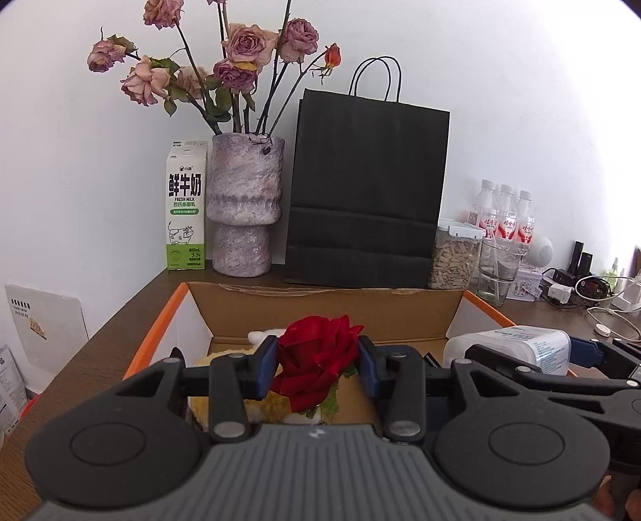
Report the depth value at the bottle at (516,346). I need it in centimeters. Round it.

14 centimeters

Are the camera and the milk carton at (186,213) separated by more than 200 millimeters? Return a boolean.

true

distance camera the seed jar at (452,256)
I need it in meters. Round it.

0.52 meters

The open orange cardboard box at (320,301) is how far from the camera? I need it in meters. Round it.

0.31 meters

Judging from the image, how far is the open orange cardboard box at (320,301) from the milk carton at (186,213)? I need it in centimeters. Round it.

31 centimeters

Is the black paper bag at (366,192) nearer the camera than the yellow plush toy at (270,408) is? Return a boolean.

false

